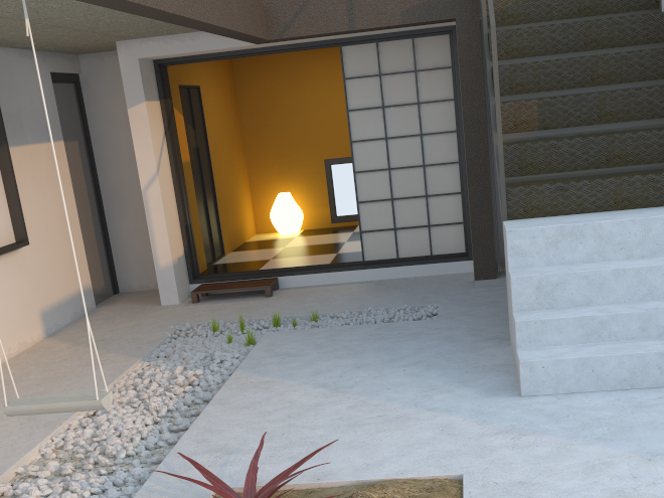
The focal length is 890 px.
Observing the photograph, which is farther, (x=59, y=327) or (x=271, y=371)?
(x=59, y=327)

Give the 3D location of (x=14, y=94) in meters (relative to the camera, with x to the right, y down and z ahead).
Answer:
(-2.41, -1.16, 7.11)

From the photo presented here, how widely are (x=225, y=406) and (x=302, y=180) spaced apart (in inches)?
247

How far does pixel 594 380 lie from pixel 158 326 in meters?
3.87

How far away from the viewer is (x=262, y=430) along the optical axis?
4208 millimetres

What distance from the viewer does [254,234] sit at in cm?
1075

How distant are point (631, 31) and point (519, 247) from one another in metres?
1.92

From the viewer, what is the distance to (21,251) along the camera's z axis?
6.88 meters

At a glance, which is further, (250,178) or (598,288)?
(250,178)

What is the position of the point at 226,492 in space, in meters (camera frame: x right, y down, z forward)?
(-0.41, 0.93, 3.35)

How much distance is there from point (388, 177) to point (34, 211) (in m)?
2.91

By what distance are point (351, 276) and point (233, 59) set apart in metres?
3.78

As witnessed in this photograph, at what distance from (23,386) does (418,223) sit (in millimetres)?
3641

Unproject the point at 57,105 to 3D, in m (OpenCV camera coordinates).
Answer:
(-2.34, -1.21, 7.95)

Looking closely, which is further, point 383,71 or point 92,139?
point 92,139

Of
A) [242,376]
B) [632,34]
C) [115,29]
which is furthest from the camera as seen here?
[115,29]

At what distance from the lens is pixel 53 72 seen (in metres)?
7.90

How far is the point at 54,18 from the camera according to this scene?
5.65 metres

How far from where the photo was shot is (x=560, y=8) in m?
6.00

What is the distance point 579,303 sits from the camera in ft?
14.8

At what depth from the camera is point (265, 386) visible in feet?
16.1

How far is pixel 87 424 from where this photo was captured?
4.90 meters

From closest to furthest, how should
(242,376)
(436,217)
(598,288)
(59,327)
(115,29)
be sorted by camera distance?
(598,288), (242,376), (115,29), (59,327), (436,217)
